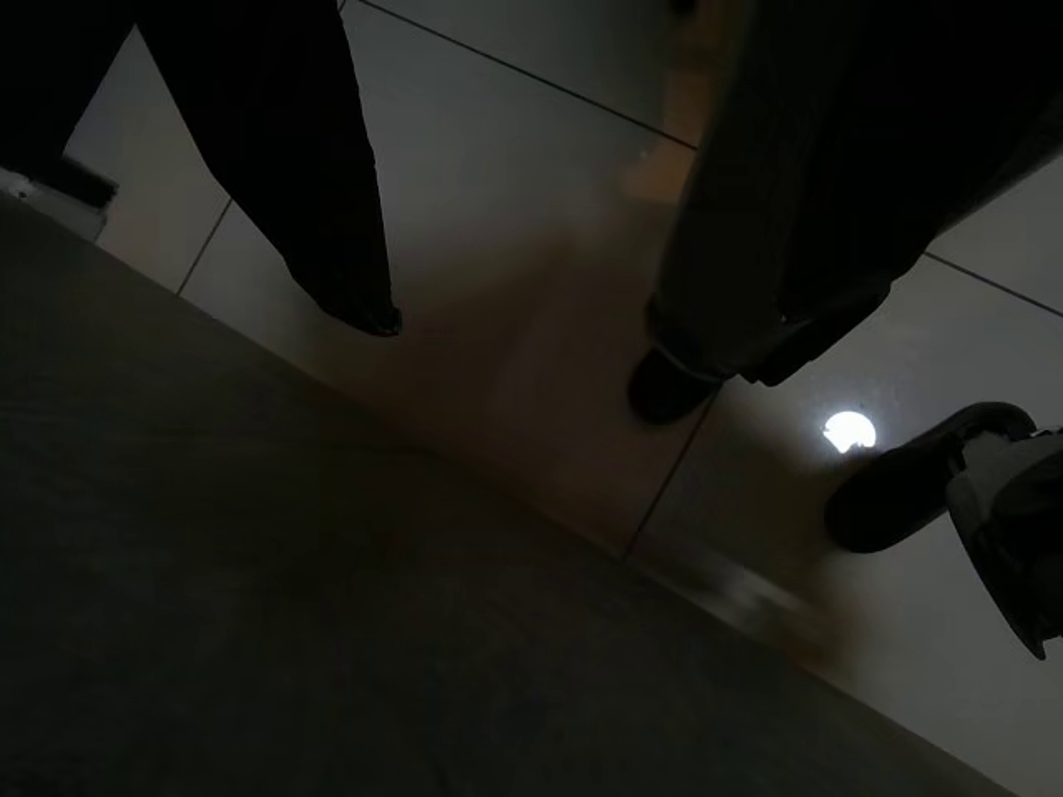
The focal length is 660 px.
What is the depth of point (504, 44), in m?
0.711
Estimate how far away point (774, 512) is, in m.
0.611
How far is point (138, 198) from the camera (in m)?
0.778
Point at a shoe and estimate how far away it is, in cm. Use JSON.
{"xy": [666, 394], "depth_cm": 61.4}
